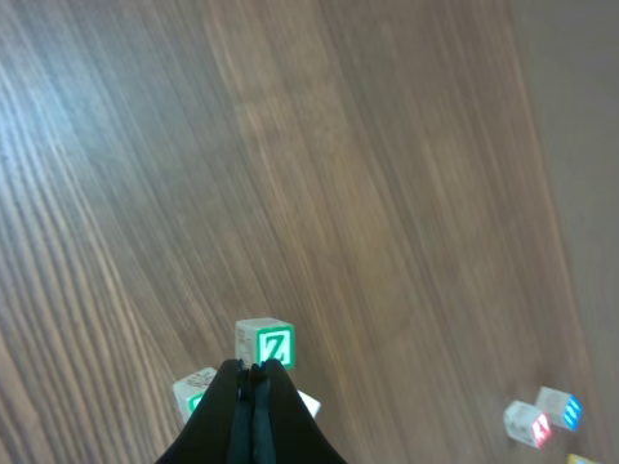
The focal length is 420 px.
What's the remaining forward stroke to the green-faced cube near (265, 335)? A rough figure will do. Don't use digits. six inches
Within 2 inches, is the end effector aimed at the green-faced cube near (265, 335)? no
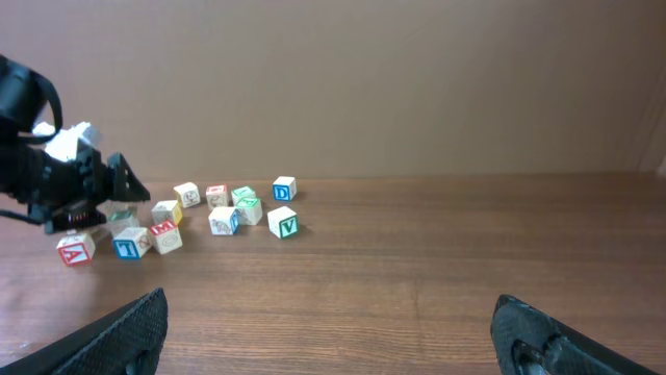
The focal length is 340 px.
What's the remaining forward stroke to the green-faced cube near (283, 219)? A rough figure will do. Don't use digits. thirteen inches
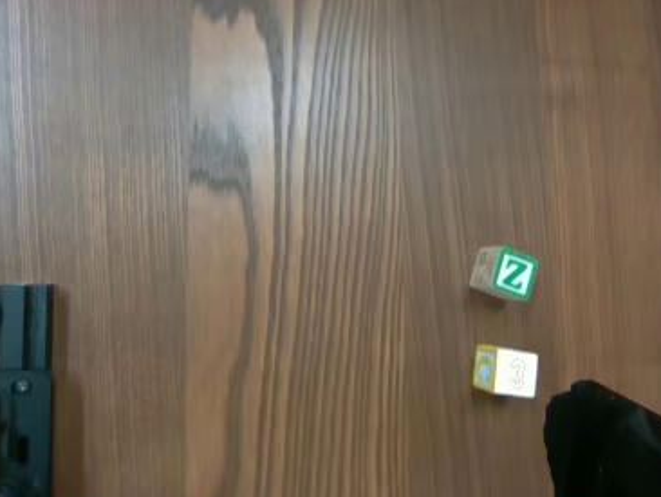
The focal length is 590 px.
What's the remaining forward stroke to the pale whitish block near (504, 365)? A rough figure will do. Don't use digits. nine inches
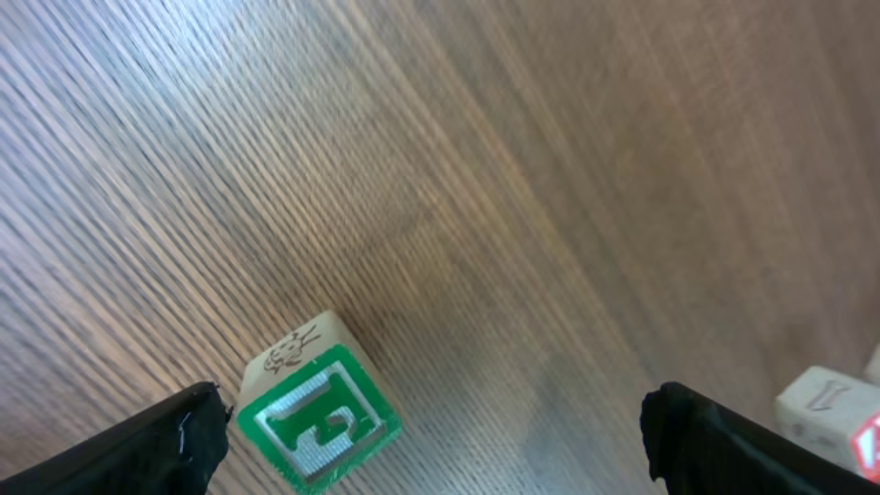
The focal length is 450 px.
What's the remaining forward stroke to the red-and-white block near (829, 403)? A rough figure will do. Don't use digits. three inches
